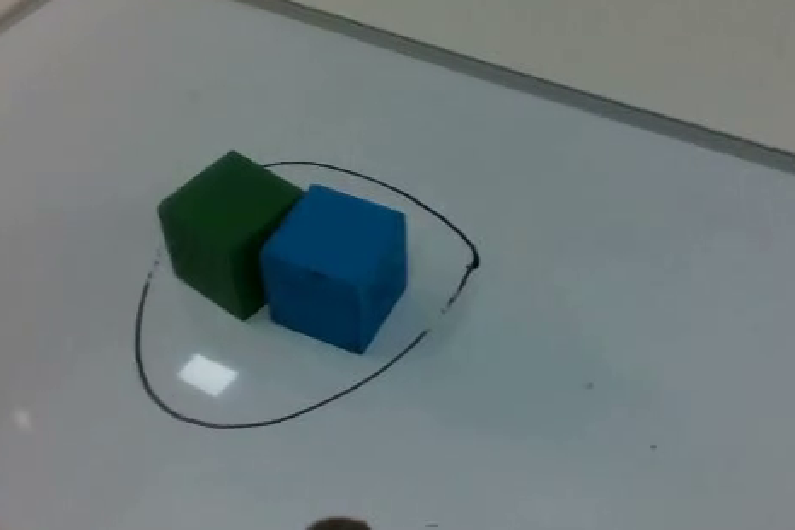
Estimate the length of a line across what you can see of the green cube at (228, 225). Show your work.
True size ≈ 6.7 cm
Edges: (192, 287), (263, 167)
Size in pixels = sqrt((263 - 192)^2 + (287 - 167)^2) = 139 px
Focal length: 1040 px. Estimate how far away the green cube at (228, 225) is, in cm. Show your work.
Depth = focal length * true size / size in pixels = 1040 * 6.7 / 139 = 50.1 cm
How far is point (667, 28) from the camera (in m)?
0.674
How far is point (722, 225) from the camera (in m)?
0.546
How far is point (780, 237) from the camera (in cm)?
54.1
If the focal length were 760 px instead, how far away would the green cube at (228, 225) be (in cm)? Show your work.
Depth = focal length * true size / size in pixels = 760 * 6.7 / 139 = 36.6 cm
